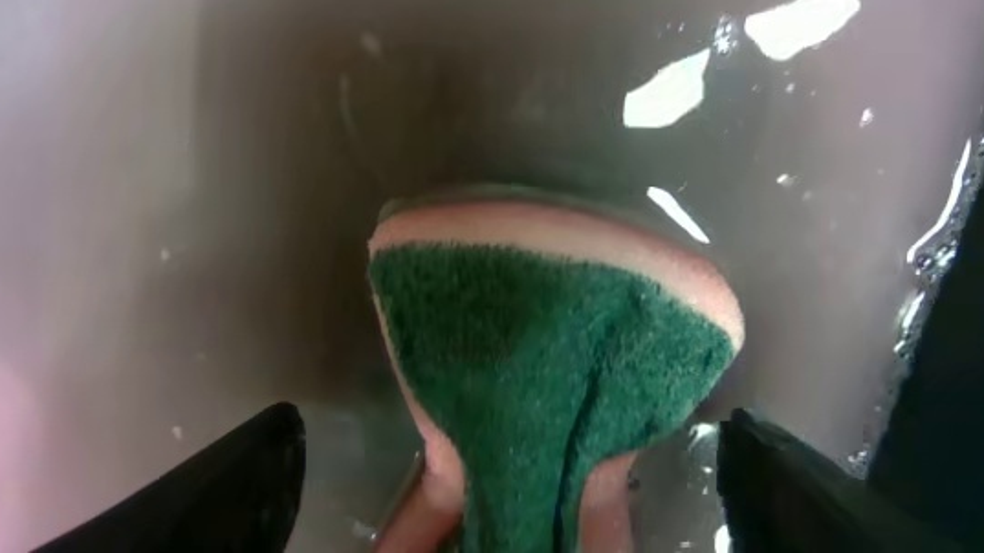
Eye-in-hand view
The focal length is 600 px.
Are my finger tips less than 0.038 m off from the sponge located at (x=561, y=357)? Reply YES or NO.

YES

